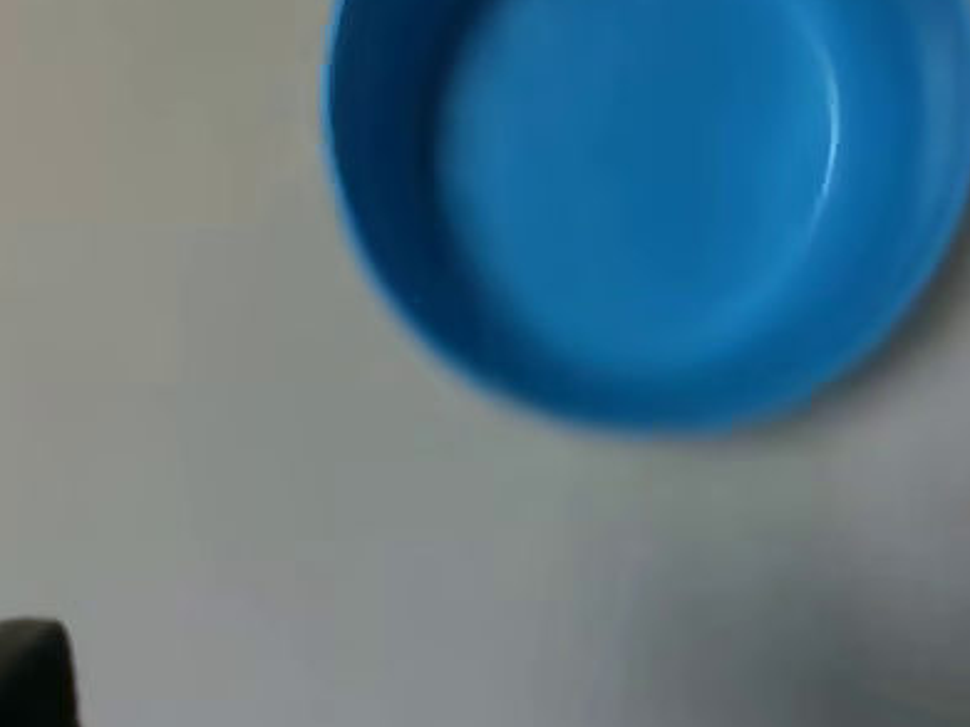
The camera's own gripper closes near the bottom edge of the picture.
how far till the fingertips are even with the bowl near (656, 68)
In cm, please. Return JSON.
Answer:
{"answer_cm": 19.5}
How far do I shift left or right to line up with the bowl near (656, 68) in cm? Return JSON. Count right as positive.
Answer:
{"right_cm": 2.7}
